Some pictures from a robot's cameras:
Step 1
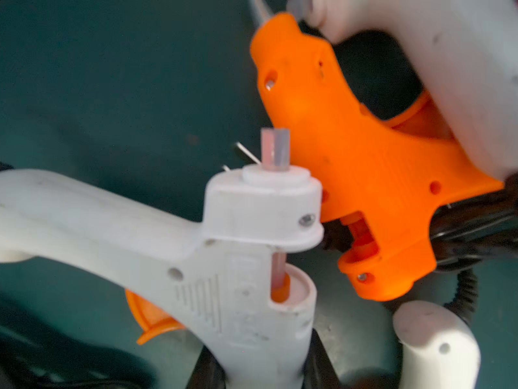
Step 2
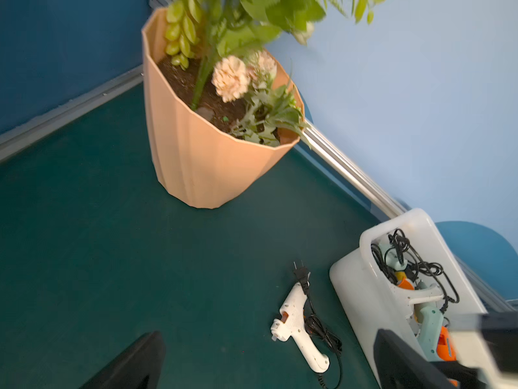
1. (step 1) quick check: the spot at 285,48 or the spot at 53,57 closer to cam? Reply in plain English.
The spot at 285,48 and the spot at 53,57 differ in depth, and the closer of them is the spot at 285,48.
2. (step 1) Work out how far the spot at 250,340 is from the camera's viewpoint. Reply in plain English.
The spot at 250,340 appears at a camera distance of 59 mm.
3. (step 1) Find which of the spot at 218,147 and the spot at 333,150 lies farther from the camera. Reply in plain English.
Between the spot at 333,150 and the spot at 218,147, the one that lies farther from the camera is the spot at 218,147.
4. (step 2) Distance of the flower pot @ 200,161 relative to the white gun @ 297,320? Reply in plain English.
Measured in 3D, the distance from the white gun @ 297,320 to the flower pot @ 200,161 is 261 mm.
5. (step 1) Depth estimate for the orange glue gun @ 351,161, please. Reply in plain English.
Measured from the camera, the orange glue gun @ 351,161 is 68 mm away.
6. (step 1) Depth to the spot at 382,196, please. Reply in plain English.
The distance from the camera to the spot at 382,196 is 67 mm.
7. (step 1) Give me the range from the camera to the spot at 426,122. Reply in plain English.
The depth of the spot at 426,122 is 77 mm.
